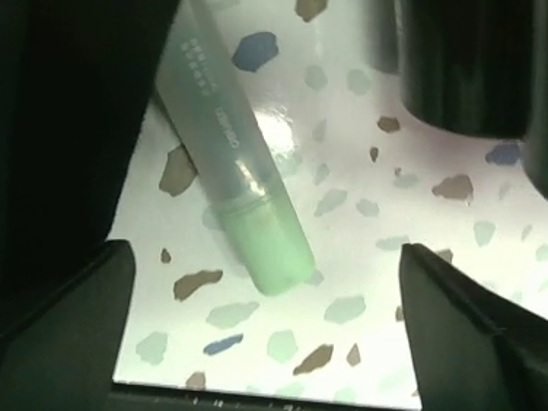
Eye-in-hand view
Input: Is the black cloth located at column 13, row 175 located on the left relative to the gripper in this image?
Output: Yes
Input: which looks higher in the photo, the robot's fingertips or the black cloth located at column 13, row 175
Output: The black cloth located at column 13, row 175
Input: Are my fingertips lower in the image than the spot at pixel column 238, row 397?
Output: No
